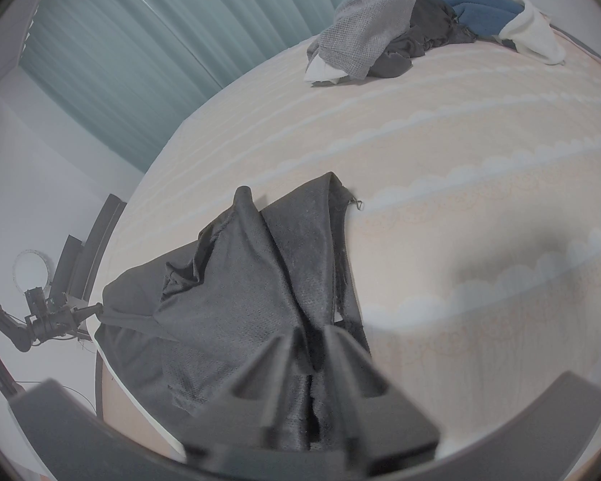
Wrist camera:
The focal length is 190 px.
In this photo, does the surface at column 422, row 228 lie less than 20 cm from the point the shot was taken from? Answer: Yes.
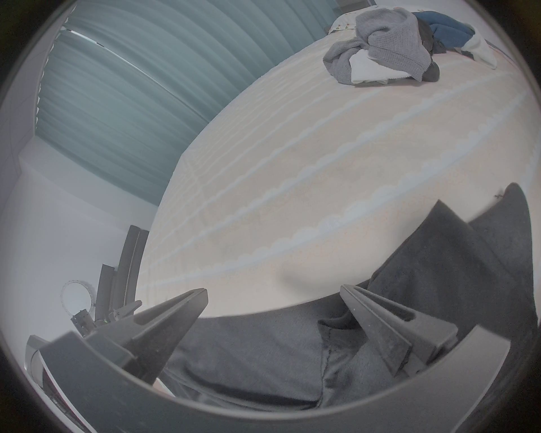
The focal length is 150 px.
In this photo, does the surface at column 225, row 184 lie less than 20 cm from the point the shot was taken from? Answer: No.
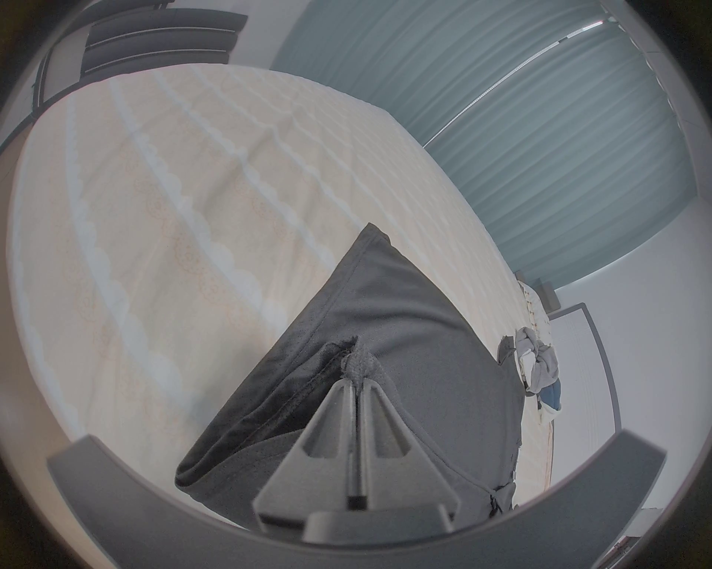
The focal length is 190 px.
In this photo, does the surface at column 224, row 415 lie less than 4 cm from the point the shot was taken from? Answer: No.
